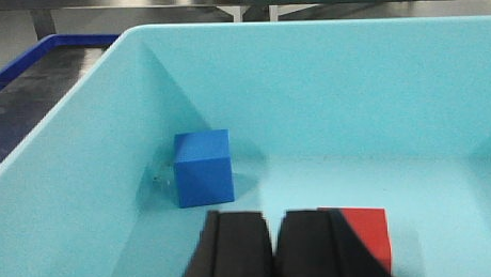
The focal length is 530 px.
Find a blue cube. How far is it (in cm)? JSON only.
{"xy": [202, 167], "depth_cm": 31.7}
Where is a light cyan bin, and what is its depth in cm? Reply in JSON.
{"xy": [58, 185], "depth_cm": 23.8}
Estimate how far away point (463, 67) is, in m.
0.341
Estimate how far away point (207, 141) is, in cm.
33.1
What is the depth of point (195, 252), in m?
0.097
